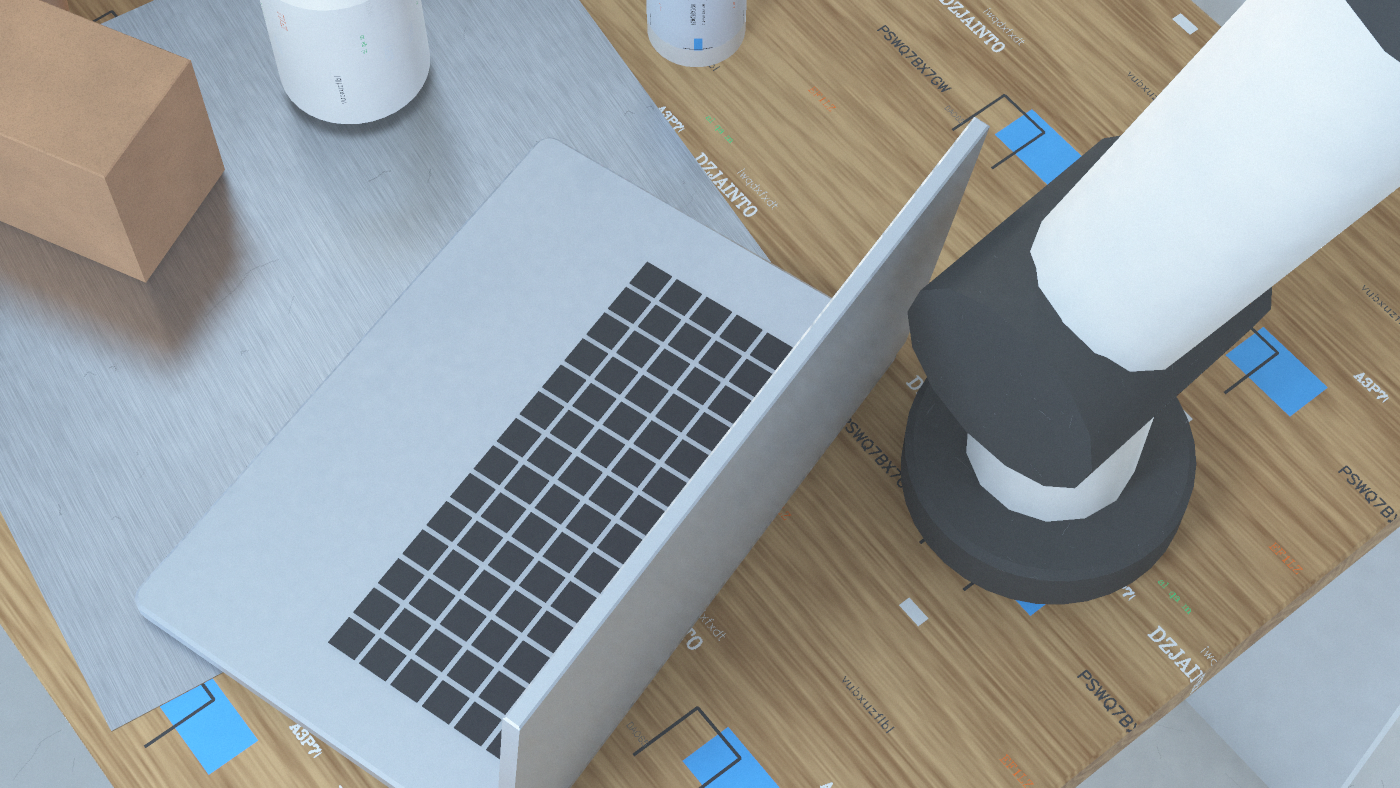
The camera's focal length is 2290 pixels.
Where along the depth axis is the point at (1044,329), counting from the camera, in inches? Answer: approx. 37.3 inches
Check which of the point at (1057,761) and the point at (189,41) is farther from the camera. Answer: the point at (189,41)
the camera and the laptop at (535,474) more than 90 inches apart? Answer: no
